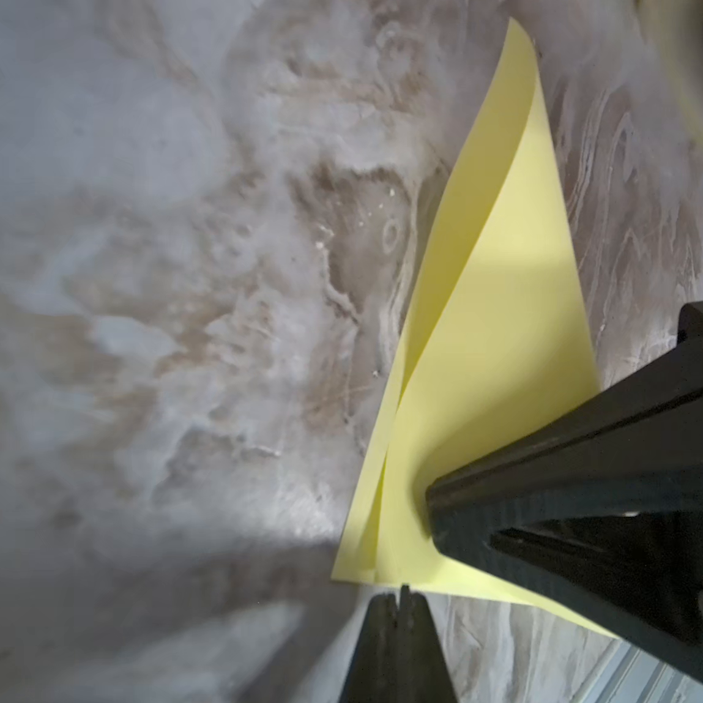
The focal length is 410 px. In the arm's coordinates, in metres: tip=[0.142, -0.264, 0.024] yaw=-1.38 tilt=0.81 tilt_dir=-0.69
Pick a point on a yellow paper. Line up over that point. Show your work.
Yellow paper: at (486, 353)
Going straight down, the gripper lands at: (369, 587)
Gap right in the picture ≈ 0.031 m
Gap up in the picture ≈ 0.057 m
Picture right, in the arm's axes = (cos(yaw), sin(yaw)) = (cos(-1.38), sin(-1.38)) = (0.190, -0.982)
Picture up, in the arm's axes = (-sin(yaw), cos(yaw)) = (0.982, 0.190)
Move = gap right × picture right + gap up × picture up = 0.031 × (0.190, -0.982) + 0.057 × (0.982, 0.190) = (0.062, -0.020) m
New position = tip + move = (0.142, -0.264) + (0.062, -0.020) = (0.204, -0.284) m
Distance to move = √(0.062² + (-0.020)²) = 0.065 m
Lined up to begin with (within 0.02 m)? 0.065 ≥ 0.02, so no
